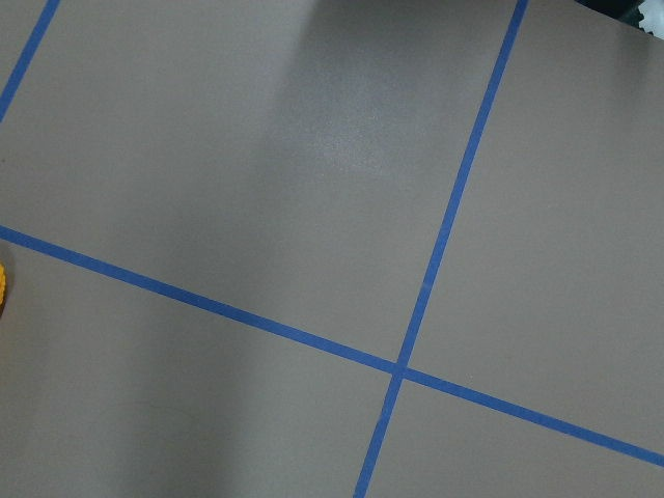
Query: Say the depth of pixel (237,413).
Result: About 15.9 inches
Query: distance pixel (481,232) and pixel (237,413)
Result: About 10.7 inches
Query: what depth is pixel (60,156) at
Result: About 16.1 inches
Query: Is pixel (481,232) less than 26 inches from the camera? Return a boolean.
Result: True
